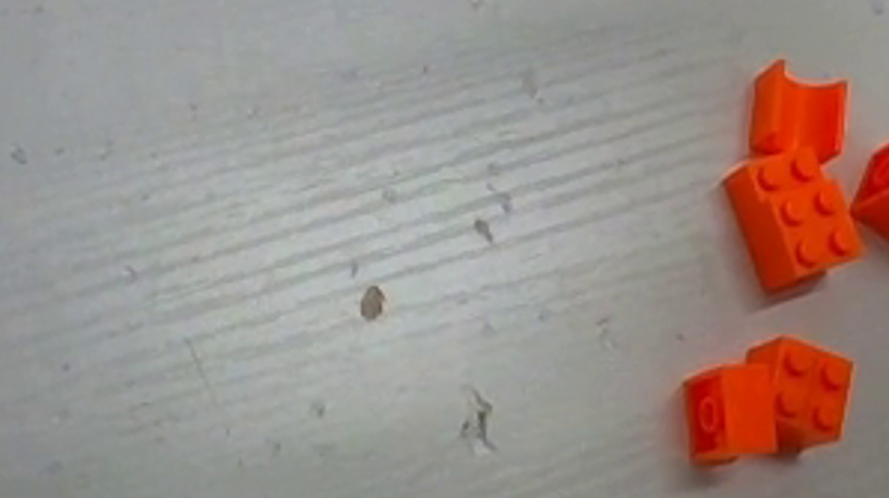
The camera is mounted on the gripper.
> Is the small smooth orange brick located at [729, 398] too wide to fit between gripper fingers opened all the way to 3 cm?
no
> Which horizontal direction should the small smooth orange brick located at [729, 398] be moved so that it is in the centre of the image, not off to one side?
left
